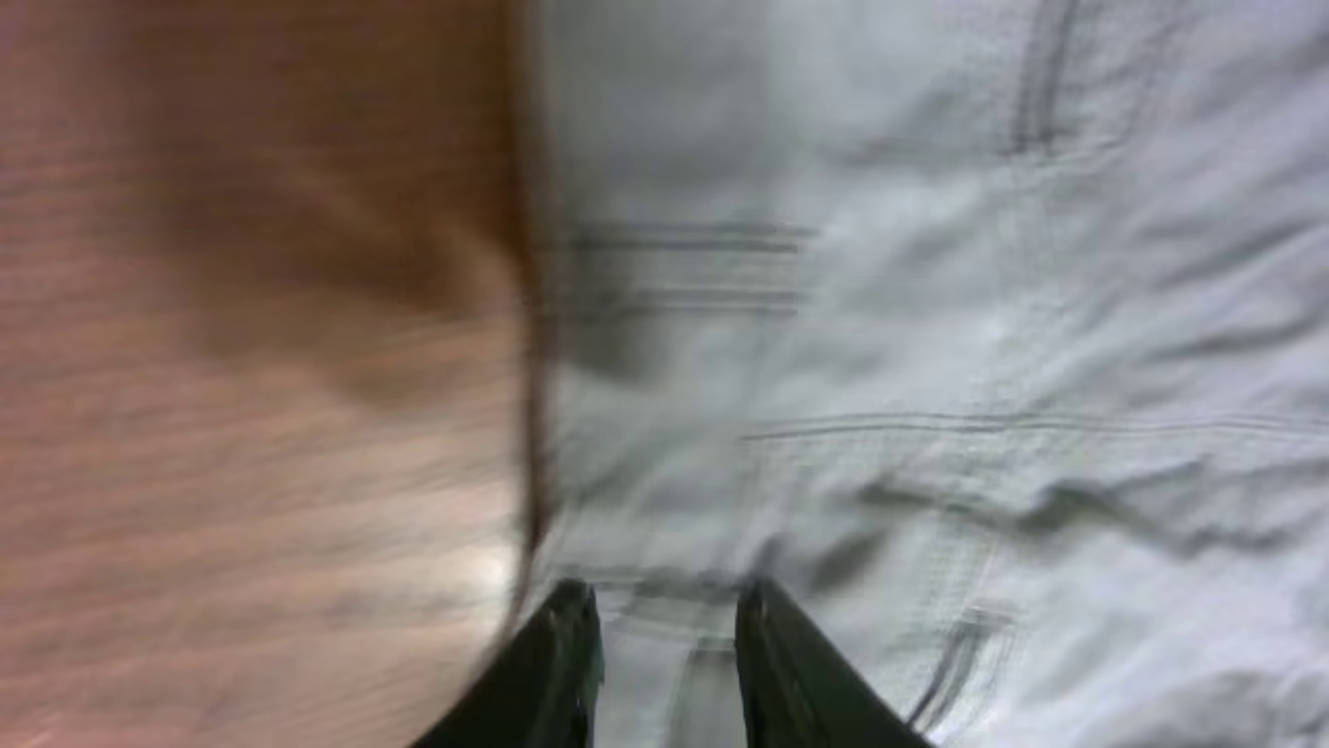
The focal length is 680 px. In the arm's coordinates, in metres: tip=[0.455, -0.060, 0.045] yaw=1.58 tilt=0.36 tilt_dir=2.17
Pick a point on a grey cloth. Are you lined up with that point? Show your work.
Grey cloth: at (935, 221)
Spot straight below the gripper: (589, 466)
Error right in the picture ≈ 0.081 m
Error up in the picture ≈ 0.051 m
Picture right, in the arm's axes = (cos(yaw), sin(yaw)) = (cos(1.58), sin(1.58)) = (-0.009, 1.000)
Picture up, in the arm's axes = (-sin(yaw), cos(yaw)) = (-1.000, -0.009)
Move = error right × picture right + error up × picture up = 0.081 × (-0.009, 1.000) + 0.051 × (-1.000, -0.009) = (-0.052, 0.081) m
Target = tip + move = (0.455, -0.060) + (-0.052, 0.081) = (0.403, 0.021) m
Length of the move = √((-0.052)² + 0.081²) = 0.096 m
Lined up (within 0.02 m)? 0.096 ≥ 0.02, so no
